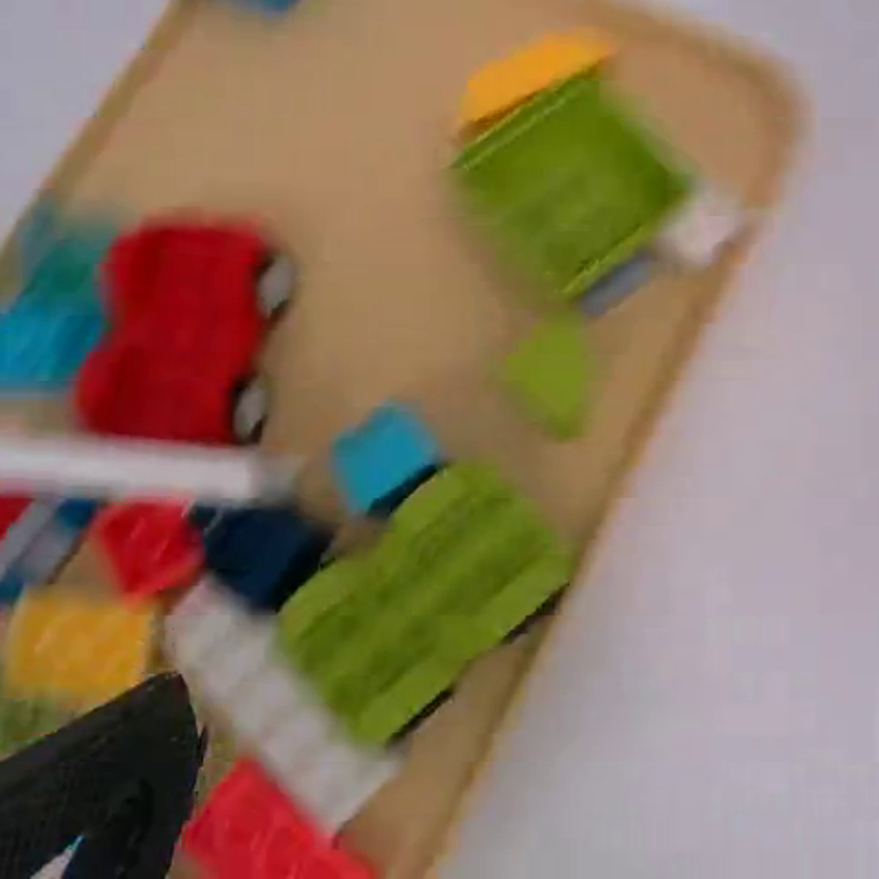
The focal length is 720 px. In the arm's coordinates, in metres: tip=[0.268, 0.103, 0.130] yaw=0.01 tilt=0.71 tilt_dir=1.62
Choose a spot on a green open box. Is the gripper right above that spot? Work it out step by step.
Green open box: at (572, 184)
Where the gripper would land: (562, 657)
Gap right in the image ≈ 0.007 m
Gap up in the image ≈ 0.168 m
Image right, in the arm's axes = (cos(yaw), sin(yaw)) = (cos(0.01), sin(0.01)) = (1.000, 0.010)
Image up, in the arm's axes = (-sin(yaw), cos(yaw)) = (-0.010, 1.000)
Move = gap right × image right + gap up × image up = 0.007 × (1.000, 0.010) + 0.168 × (-0.010, 1.000) = (0.005, 0.168) m
Target = tip + move = (0.268, 0.103) + (0.005, 0.168) = (0.273, 0.271) m
Distance to move = √(0.005² + 0.168²) = 0.168 m
Lined up (within 0.02 m)? 0.168 ≥ 0.02, so no
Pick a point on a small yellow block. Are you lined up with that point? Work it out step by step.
Small yellow block: at (535, 75)
Where the gripper would land: (562, 657)
Gap right in the image ≈ -0.006 m
Gap up in the image ≈ 0.210 m
Image right, in the arm's axes = (cos(yaw), sin(yaw)) = (cos(0.01), sin(0.01)) = (1.000, 0.010)
Image up, in the arm's axes = (-sin(yaw), cos(yaw)) = (-0.010, 1.000)
Move = gap right × image right + gap up × image up = -0.006 × (1.000, 0.010) + 0.210 × (-0.010, 1.000) = (-0.008, 0.210) m
Target = tip + move = (0.268, 0.103) + (-0.008, 0.210) = (0.260, 0.313) m
Distance to move = √((-0.008)² + 0.210²) = 0.210 m
Lined up (within 0.02 m)? 0.210 ≥ 0.02, so no
